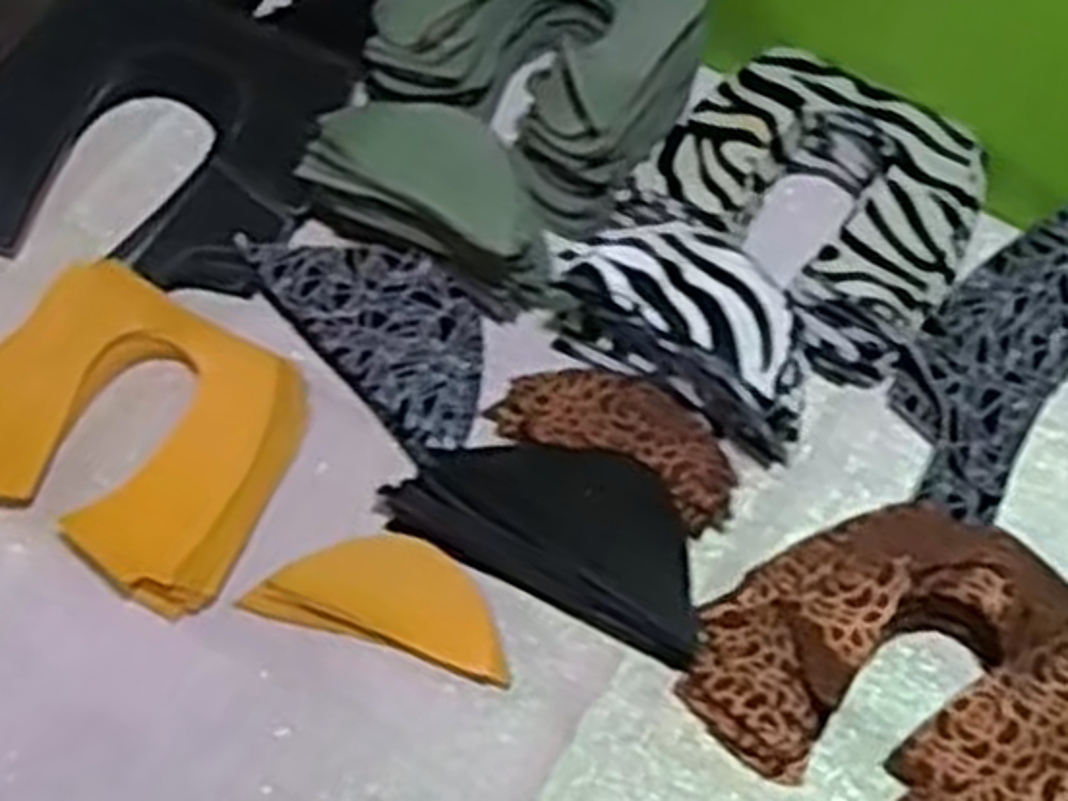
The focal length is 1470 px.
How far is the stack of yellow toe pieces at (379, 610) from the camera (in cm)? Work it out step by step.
Endpoints: (243, 596), (509, 678)
True span ≈ 12.4 cm
Span in pixels = sqrt((509 - 243)^2 + (678 - 596)^2) = 278 px
Depth = focal length * true span / span in pixels = 1470 * 12.4 / 278 = 65.6 cm
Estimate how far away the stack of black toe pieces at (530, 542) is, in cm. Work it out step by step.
Endpoints: (386, 489), (698, 643)
True span ≈ 15.5 cm
Span in pixels = sqrt((698 - 386)^2 + (643 - 489)^2) = 348 px
Depth = focal length * true span / span in pixels = 1470 * 15.5 / 348 = 65.5 cm
